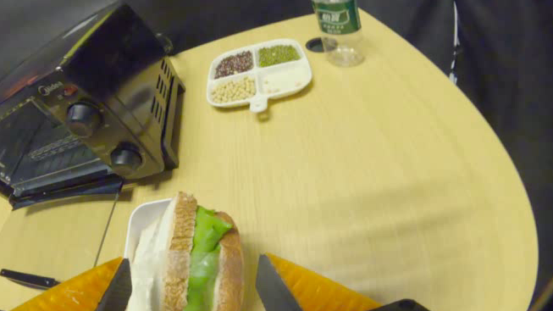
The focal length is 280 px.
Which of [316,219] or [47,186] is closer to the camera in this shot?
[316,219]

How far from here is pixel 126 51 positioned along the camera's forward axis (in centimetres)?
27.1

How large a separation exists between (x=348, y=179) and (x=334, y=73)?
0.604 ft

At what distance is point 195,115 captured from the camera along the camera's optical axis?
36.9cm

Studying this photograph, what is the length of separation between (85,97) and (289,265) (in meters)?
0.224

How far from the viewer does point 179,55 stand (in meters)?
0.510

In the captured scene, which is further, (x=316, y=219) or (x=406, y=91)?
(x=406, y=91)

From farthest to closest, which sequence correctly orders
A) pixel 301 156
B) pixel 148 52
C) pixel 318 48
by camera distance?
pixel 318 48
pixel 148 52
pixel 301 156

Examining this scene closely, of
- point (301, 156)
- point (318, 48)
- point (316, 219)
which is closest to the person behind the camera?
point (316, 219)

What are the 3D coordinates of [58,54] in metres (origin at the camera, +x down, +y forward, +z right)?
(-0.124, 0.193, -0.214)

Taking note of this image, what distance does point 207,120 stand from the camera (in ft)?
1.165

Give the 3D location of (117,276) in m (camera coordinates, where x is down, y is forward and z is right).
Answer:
(0.068, 0.100, -0.070)

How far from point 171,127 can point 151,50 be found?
14.5 cm

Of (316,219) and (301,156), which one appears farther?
(301,156)

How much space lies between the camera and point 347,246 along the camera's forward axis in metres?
0.213

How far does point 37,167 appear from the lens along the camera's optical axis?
1.111ft

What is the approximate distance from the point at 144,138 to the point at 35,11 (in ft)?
1.907

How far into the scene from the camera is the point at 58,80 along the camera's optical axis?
0.169 meters

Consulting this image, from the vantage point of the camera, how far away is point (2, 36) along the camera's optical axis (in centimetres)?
37.0

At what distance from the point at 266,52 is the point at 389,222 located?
331mm

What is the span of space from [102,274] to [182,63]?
1.584 feet

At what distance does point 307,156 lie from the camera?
28.2 centimetres

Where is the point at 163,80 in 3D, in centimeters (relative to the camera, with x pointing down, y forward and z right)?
(-12.5, 35.1, -15.7)
